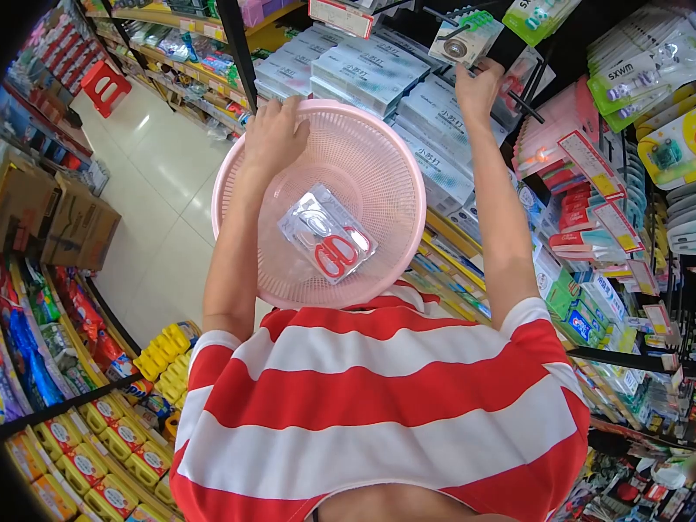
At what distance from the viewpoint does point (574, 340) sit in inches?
21.80

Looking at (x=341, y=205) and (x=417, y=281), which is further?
(x=417, y=281)

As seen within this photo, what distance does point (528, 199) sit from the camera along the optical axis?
50.1cm

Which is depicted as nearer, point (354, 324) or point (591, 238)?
point (354, 324)

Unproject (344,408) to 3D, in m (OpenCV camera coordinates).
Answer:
(-0.005, 0.113, 0.184)

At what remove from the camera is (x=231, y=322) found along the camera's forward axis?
30.0 centimetres

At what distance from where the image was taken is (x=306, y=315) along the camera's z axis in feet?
0.956

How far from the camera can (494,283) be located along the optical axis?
0.319 metres

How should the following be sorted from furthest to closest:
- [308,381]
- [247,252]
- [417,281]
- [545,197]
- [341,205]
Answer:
1. [417,281]
2. [545,197]
3. [341,205]
4. [247,252]
5. [308,381]

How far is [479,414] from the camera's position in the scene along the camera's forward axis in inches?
6.38

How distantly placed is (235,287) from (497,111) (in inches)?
26.16

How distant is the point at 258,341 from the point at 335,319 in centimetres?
9.2

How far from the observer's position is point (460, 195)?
48.5 cm

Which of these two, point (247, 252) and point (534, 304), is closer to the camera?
point (534, 304)

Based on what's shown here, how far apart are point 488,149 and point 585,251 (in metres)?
0.293

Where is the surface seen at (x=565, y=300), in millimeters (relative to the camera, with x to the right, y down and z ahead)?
(575, 106, 532)

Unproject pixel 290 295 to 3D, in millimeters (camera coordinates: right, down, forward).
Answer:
(-91, 55, 415)

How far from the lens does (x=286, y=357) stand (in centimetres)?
23.8

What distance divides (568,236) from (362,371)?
0.457 meters

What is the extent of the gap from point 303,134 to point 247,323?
0.855 feet

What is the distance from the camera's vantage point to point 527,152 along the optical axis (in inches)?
14.43

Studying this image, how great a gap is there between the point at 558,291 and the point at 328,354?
627 millimetres

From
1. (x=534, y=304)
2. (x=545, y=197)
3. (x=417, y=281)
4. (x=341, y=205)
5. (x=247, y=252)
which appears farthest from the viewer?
(x=417, y=281)
